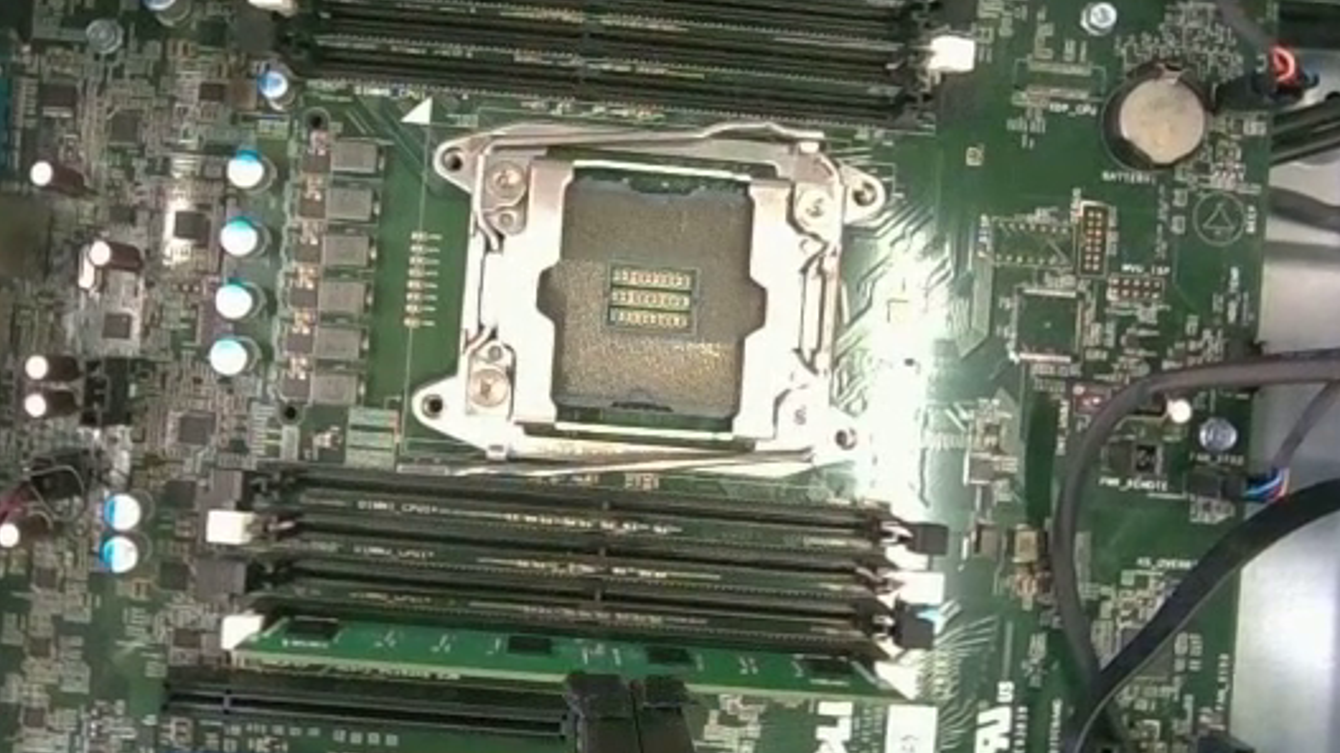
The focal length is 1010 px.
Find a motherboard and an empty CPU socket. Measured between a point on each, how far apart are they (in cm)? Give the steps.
Motherboard: at (1038, 306), depth ~ 23.1 cm
Empty CPU socket: at (647, 306), depth ~ 22.7 cm
Gap in the image plane ~ 9.1 cm
Depth gap = 23.1 - 22.7 = 0.4 cm
Total distance = sqrt(gap in the image plane**2 + depth gap**2) = sqrt(9.1**2 + 0.4**2) = 9.1 cm
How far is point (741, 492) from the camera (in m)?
0.228
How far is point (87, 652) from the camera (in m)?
0.226
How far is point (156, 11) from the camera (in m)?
0.227
